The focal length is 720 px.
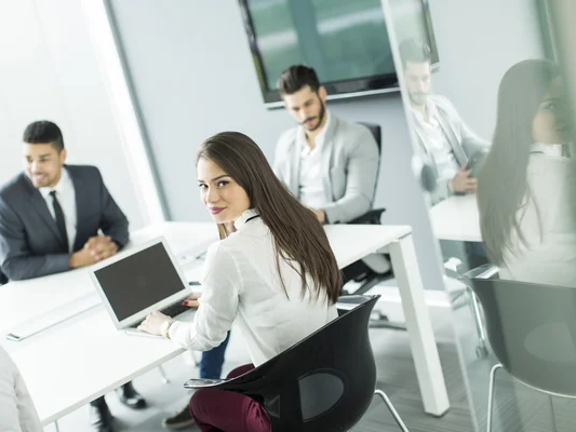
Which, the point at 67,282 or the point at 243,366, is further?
the point at 67,282

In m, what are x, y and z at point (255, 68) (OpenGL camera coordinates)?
(-0.19, 0.88, -4.26)

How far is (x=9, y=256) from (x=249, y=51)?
192 cm

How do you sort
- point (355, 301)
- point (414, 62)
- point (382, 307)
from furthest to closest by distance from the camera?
point (382, 307) > point (355, 301) > point (414, 62)

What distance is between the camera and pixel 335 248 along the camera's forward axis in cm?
262

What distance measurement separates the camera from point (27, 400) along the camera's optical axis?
5.51 feet

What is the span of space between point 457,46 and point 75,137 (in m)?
4.99

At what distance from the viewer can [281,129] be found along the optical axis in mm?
4301

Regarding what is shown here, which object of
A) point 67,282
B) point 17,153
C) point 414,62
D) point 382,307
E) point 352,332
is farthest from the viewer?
point 17,153

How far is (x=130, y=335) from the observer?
7.33 ft

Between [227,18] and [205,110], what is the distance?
0.69 meters

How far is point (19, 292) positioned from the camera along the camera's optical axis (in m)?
2.98

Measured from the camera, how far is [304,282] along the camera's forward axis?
1.91 meters

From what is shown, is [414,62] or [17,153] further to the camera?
[17,153]

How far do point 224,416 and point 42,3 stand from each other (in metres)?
4.02

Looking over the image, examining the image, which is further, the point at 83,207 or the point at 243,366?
the point at 83,207

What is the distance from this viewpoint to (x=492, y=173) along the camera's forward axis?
49cm

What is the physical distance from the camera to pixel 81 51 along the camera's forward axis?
17.0 feet

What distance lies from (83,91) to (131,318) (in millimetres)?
3303

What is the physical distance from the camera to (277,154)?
3707mm

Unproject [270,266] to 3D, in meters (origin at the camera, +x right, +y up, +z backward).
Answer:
(-0.05, -0.13, -1.89)

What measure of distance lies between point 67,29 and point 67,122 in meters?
0.67

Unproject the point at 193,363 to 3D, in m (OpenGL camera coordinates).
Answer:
(-0.51, -0.79, -3.86)
